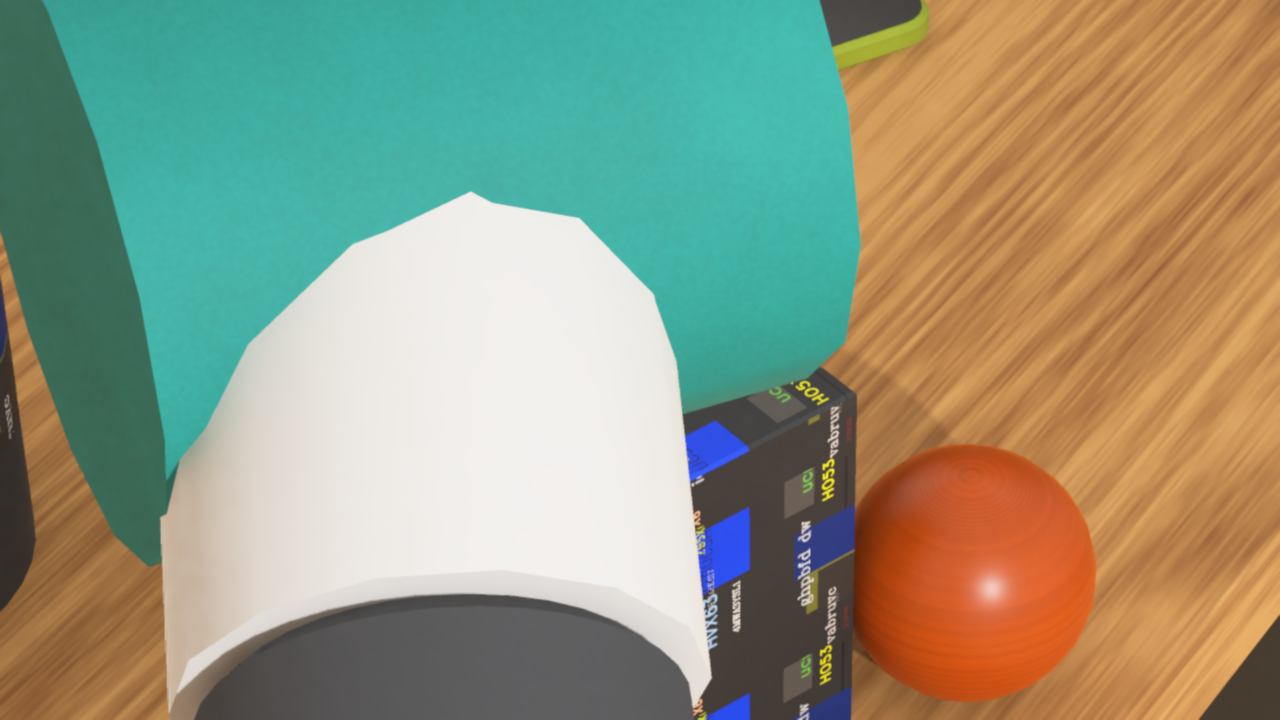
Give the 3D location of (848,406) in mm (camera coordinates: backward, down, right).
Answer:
(-912, 10, 43)

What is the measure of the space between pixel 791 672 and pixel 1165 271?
0.654ft

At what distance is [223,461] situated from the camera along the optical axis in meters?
0.466

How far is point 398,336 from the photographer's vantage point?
46.3cm

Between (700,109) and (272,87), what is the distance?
48 mm

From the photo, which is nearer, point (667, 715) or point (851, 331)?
point (667, 715)

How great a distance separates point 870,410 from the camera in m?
1.056

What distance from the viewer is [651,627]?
0.464m

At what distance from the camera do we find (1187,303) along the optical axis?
108.6 centimetres

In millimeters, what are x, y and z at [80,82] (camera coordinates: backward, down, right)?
(-464, -29, -59)

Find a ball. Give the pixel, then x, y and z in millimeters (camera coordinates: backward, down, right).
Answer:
(970,572), at (-940, 46, 71)

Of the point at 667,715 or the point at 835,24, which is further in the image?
the point at 835,24

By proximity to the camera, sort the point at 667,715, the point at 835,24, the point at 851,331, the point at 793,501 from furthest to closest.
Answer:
the point at 835,24, the point at 851,331, the point at 793,501, the point at 667,715

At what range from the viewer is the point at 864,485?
40.75 inches

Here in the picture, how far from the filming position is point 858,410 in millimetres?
1056

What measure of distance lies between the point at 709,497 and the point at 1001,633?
0.275ft

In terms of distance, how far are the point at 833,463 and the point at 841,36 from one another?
0.875 feet

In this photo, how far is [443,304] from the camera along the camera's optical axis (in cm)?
46.5
